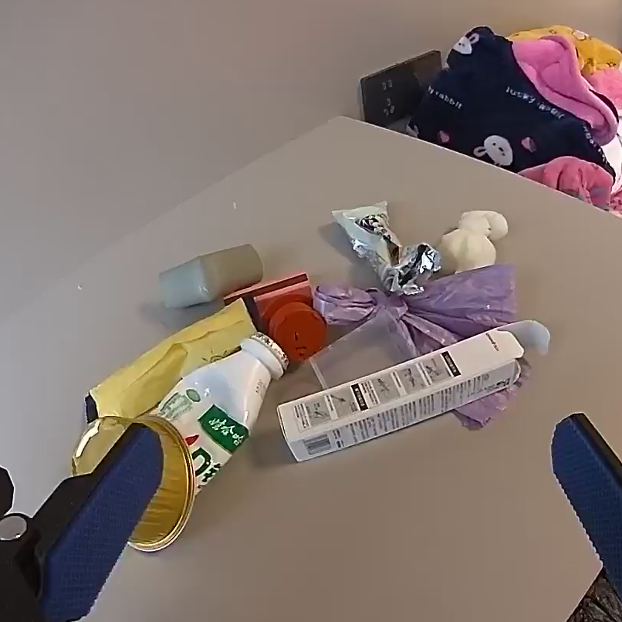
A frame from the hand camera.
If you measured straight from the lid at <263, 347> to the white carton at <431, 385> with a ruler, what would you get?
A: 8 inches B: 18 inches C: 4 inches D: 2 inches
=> C
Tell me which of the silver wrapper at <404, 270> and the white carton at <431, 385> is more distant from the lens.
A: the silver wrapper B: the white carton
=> A
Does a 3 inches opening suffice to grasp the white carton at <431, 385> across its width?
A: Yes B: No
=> A
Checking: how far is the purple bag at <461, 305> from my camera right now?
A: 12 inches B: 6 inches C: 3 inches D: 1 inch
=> A
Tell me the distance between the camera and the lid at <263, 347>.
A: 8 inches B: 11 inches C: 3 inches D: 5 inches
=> B
